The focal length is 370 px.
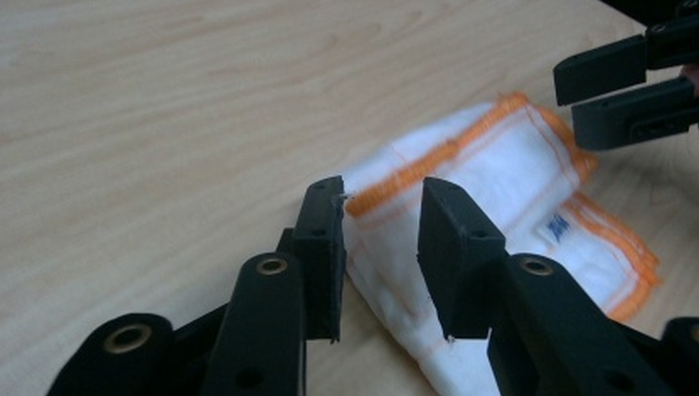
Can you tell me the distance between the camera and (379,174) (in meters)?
0.15

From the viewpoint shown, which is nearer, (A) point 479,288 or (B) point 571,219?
(A) point 479,288

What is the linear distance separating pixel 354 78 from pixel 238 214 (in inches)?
5.00

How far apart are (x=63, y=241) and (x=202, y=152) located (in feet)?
0.23

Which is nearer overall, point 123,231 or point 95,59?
point 123,231

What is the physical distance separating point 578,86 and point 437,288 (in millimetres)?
162

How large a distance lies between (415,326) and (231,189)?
107 millimetres

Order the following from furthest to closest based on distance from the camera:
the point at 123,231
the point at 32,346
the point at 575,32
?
1. the point at 575,32
2. the point at 123,231
3. the point at 32,346

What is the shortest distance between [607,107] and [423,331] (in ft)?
0.40

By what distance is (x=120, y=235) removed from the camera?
6.15 inches

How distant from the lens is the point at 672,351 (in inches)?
2.16

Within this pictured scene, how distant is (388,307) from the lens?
0.13m

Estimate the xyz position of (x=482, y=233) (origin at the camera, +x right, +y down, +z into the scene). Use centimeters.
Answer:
(2.8, 0.7, 7.6)

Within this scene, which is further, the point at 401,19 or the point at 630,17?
the point at 630,17

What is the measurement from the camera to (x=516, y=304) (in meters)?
0.06

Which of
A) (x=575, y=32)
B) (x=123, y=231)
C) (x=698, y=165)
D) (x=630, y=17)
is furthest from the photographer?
(x=630, y=17)

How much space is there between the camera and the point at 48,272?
14.3 centimetres

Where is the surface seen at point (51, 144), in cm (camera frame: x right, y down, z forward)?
(-14.6, -2.6, 17.7)

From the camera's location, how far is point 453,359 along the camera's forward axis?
122mm

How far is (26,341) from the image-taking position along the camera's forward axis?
0.423 feet

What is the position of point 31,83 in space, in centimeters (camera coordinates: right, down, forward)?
(-17.3, -6.2, 19.7)

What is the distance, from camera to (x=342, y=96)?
23.1 cm

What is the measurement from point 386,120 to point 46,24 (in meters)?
0.22
